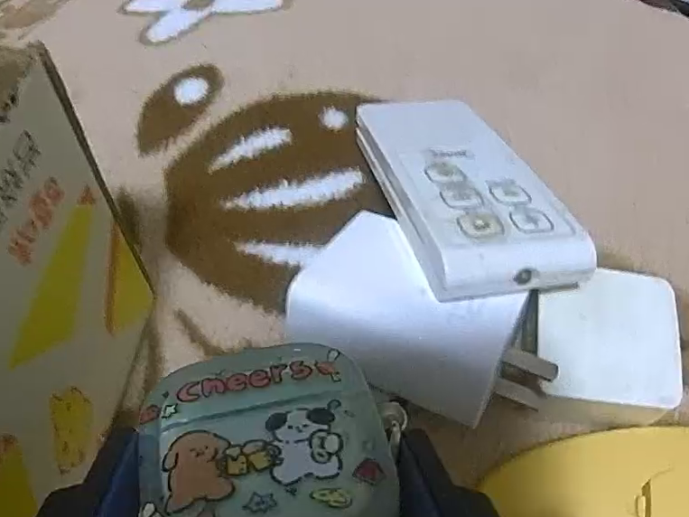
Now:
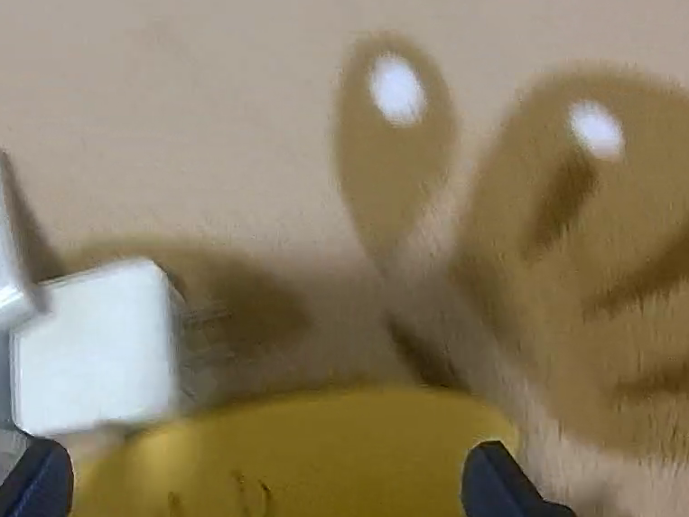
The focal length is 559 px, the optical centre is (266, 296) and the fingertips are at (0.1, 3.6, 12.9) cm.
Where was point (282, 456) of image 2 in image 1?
out of view
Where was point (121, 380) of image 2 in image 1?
[646, 373]
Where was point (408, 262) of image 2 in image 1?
out of view
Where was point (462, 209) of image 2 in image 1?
out of view
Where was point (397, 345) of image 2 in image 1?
out of view
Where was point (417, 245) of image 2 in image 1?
out of view
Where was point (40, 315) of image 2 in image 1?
[574, 286]
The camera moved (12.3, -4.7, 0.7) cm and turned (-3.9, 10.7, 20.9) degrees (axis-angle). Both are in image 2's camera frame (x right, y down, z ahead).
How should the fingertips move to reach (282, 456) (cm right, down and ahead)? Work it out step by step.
In image 1: out of view, so can't triangulate
Depth by eye ≈ 14.5 cm
Right of the camera ≈ 0.4 cm
Down from the camera ≈ 4.3 cm
Offset = (right, down, depth) - fingertips = (0.4, 4.3, 14.5) - (0.1, 3.6, 12.9) = (0.3, 0.7, 1.6) cm
If I closed now, would that point be between the fingertips? maybe
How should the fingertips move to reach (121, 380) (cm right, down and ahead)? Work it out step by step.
In image 1: (646, 373)
Lens distortion: too large to triangulate
Depth by eye ≈ 14.7 cm
Right of the camera = (x - centre x) · depth / focal length = (121 - 266) · 14.7 / 559 = -3.8 cm
Down from the camera = (y - centre y) · depth / focal length = (380 - 296) · 14.7 / 559 = 2.2 cm
Offset = (right, down, depth) - fingertips = (-3.8, 2.2, 14.7) - (0.1, 3.6, 12.9) = (-3.9, -1.4, 1.8) cm
If I closed now, would that point be between the fingertips? no
